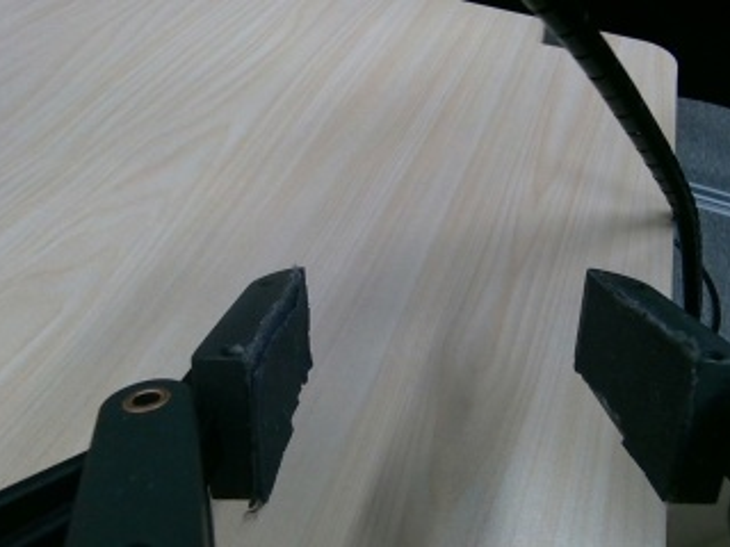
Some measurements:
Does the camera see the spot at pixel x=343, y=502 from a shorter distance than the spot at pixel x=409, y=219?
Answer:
Yes
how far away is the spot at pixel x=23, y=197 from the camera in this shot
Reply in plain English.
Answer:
The z-distance from the camera to the spot at pixel x=23, y=197 is 23.9 cm.
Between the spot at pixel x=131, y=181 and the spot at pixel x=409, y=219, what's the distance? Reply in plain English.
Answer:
The Euclidean distance from the spot at pixel x=131, y=181 to the spot at pixel x=409, y=219 measures 13.5 cm.
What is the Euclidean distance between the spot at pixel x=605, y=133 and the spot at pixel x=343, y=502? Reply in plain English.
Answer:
The segment joining the spot at pixel x=605, y=133 and the spot at pixel x=343, y=502 has a length of 24.1 cm.
